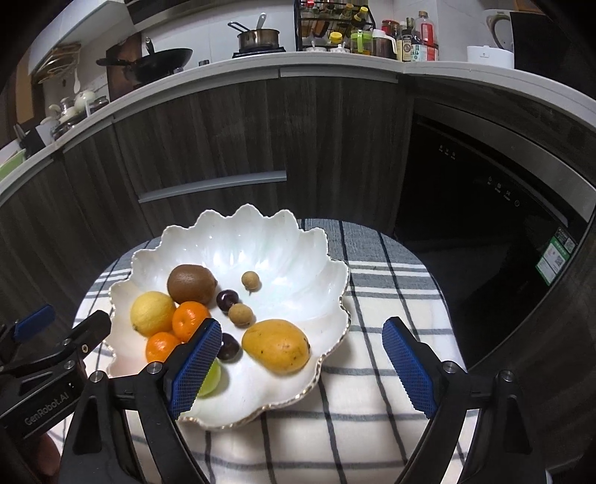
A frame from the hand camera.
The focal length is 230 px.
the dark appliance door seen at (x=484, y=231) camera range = 0.363 metres.
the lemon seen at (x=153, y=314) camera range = 0.201 metres.
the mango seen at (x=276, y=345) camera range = 0.182 metres.
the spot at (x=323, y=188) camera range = 0.766 metres.
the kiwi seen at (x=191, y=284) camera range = 0.240 metres.
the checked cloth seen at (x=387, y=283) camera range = 0.294 metres.
